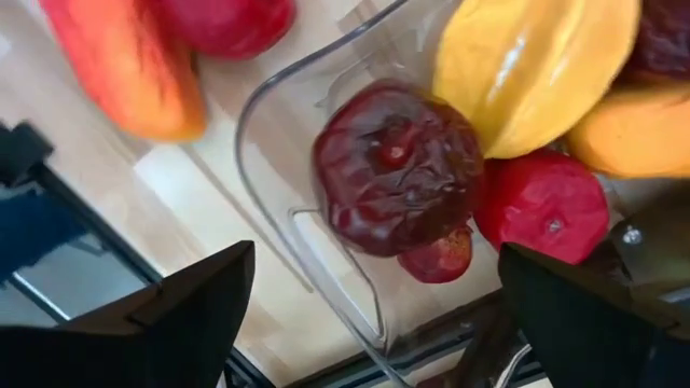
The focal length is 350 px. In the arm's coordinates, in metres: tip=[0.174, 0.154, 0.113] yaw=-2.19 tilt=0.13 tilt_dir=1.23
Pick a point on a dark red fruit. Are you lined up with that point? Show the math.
Dark red fruit: pixel (397, 167)
Going straight down, the gripper lands at: (383, 217)
Error right in the picture: about 0.004 m
Error up in the picture: about 0.019 m
Picture right, in the arm's axes = (cos(yaw), sin(yaw)) = (cos(-2.19), sin(-2.19)) = (-0.580, -0.814)
Picture up, in the arm's axes = (-sin(yaw), cos(yaw)) = (0.814, -0.580)
Move = error right * picture right + error up * picture up = 0.004 * (-0.580, -0.814) + 0.019 * (0.814, -0.580) = (0.013, -0.014) m
Goal = tip + move = (0.174, 0.154) + (0.013, -0.014) = (0.187, 0.140) m
Length of the move = sqrt(0.013^2 + (-0.014)^2) = 0.019 m
Lined up (within 0.02 m)? 0.019 < 0.02, so yes
